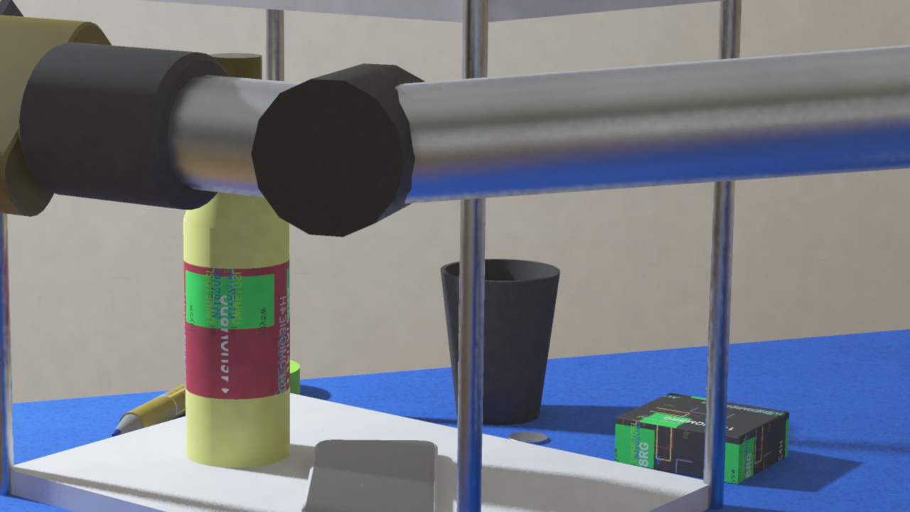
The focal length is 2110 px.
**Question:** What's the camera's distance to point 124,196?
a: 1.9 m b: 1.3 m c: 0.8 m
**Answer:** c

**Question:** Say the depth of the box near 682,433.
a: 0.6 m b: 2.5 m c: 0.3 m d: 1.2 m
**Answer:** d

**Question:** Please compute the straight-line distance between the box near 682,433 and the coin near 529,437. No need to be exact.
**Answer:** 0.1 m

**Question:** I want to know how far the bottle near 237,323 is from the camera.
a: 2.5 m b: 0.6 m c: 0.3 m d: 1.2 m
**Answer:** d

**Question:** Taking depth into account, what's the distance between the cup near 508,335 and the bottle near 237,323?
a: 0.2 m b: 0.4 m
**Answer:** a

